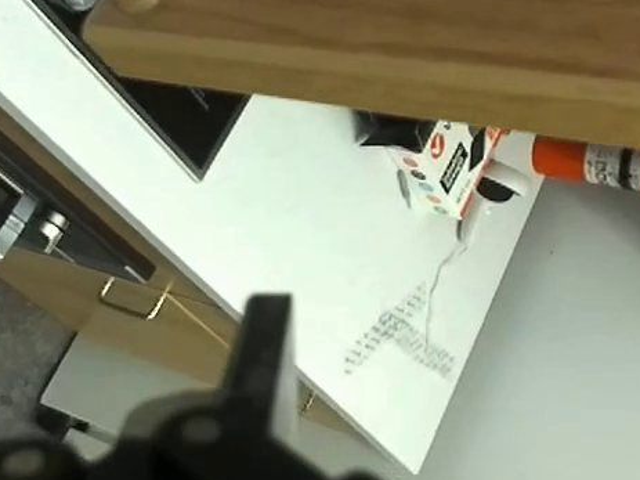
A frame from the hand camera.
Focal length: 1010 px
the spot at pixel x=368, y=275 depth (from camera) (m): 1.235
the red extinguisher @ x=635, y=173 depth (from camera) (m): 1.377
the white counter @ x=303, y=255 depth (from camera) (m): 1.136
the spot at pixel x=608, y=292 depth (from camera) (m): 1.400
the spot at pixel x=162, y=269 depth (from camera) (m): 1.103
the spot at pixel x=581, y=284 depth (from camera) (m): 1.426
